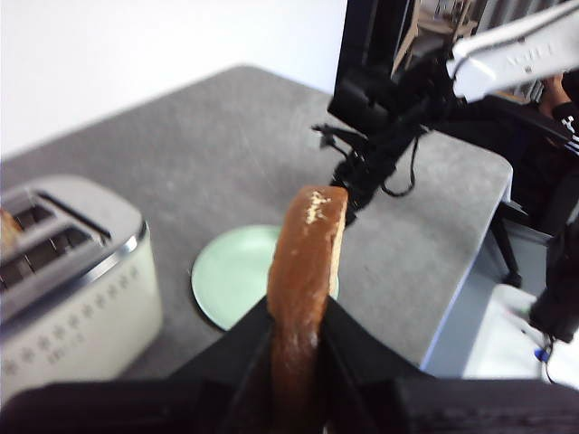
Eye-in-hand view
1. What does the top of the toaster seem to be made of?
Shiny metal
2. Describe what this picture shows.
A gripper holds a slice of bread over a grey surface with a pale green plate and a toaster, while a black robot arm reaches in from the upper right.
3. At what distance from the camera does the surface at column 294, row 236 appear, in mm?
110 mm
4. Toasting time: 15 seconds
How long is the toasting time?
The toasting time is 15 seconds.
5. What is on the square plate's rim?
The plate is round, not square.
